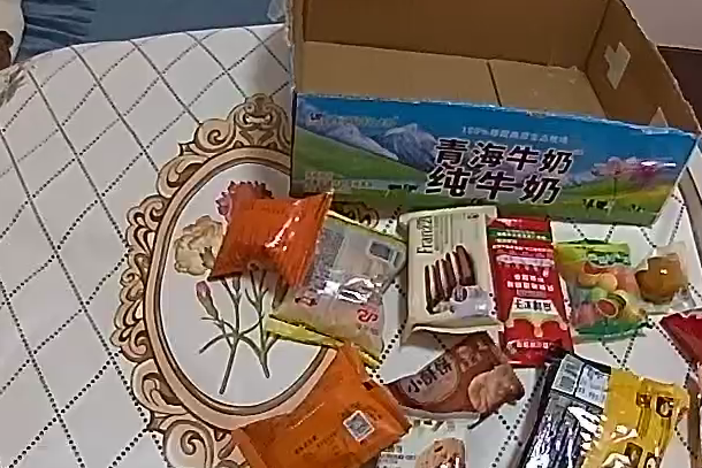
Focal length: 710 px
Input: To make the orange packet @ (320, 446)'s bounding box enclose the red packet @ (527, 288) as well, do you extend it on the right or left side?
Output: right
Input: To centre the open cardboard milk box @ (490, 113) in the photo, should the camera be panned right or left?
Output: right
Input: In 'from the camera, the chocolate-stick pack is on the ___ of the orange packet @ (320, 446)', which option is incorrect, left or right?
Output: left
